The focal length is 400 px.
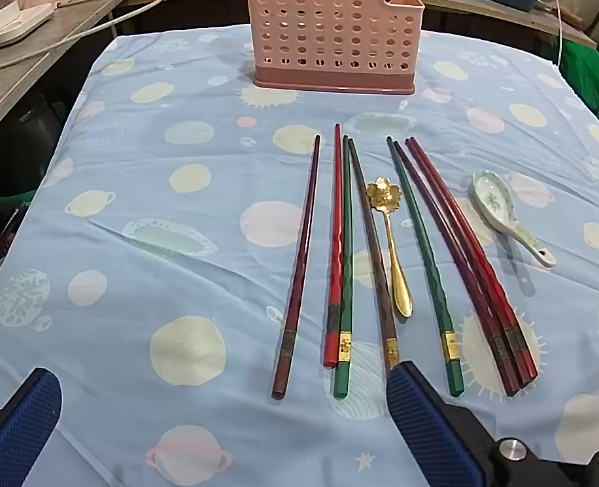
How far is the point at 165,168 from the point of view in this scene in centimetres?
32.8

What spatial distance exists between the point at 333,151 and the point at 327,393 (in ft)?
0.70

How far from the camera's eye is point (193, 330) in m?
0.23

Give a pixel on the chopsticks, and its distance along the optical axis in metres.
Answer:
[376, 264], 0.265 metres

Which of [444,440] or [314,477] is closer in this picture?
[444,440]

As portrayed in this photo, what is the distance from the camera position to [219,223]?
0.942ft

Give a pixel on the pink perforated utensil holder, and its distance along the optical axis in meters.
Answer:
(331, 22), 0.362 meters

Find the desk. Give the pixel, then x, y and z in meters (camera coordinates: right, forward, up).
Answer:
[155, 231], at (-0.104, 0.280, 0.009)

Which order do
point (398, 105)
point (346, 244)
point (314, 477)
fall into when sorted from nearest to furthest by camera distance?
1. point (314, 477)
2. point (346, 244)
3. point (398, 105)

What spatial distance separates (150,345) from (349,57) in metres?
0.34

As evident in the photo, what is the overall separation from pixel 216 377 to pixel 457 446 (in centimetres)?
16.2

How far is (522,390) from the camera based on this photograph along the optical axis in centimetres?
20.9

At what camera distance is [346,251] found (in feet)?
0.88

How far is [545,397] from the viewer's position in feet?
0.67

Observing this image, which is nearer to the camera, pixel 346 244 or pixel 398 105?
pixel 346 244

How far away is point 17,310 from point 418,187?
32.2 cm

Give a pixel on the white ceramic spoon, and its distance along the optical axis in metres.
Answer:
(503, 218), 0.298 metres

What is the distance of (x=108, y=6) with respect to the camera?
533mm

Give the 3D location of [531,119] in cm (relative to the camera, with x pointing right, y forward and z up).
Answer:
(28.6, 41.1, 14.5)

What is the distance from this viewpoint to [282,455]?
0.19 meters

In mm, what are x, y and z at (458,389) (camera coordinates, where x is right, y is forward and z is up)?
(93, 206, -80)
